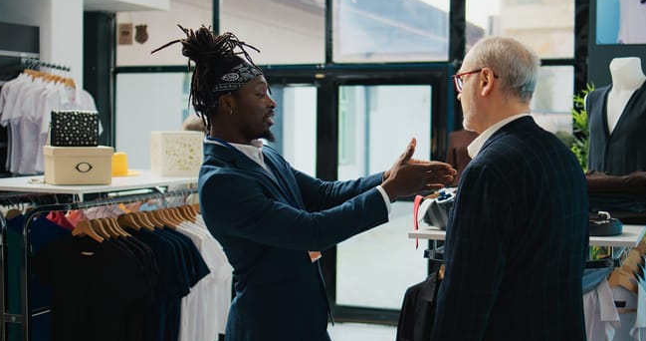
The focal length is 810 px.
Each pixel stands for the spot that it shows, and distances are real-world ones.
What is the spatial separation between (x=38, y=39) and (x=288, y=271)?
495cm

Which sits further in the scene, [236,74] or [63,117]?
[63,117]

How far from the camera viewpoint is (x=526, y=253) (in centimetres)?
186

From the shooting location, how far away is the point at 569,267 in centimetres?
191

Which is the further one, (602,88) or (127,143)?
(127,143)

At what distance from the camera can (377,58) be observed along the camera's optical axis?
6.51 m

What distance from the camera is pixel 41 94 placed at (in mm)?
6256

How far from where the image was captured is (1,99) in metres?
6.20

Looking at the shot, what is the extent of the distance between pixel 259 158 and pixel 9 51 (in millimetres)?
4591

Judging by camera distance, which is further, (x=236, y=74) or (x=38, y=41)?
(x=38, y=41)

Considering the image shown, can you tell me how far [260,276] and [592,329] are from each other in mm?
1691

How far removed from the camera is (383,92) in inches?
258

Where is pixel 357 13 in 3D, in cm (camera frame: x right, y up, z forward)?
(28, 127, 655)

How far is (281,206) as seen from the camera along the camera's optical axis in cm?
223

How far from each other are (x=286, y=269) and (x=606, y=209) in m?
1.67

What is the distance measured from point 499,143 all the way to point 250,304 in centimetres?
91

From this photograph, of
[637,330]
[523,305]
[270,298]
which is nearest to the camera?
[523,305]

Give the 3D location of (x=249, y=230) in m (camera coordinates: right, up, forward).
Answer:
(-0.20, -0.17, 2.22)

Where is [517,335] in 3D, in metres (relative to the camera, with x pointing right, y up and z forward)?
(0.45, -0.38, 1.89)

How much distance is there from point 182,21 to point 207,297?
329 cm

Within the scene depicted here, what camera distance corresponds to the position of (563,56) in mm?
5984

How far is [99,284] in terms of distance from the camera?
12.6 ft

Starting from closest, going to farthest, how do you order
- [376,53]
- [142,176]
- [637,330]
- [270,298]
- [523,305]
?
1. [523,305]
2. [270,298]
3. [637,330]
4. [142,176]
5. [376,53]
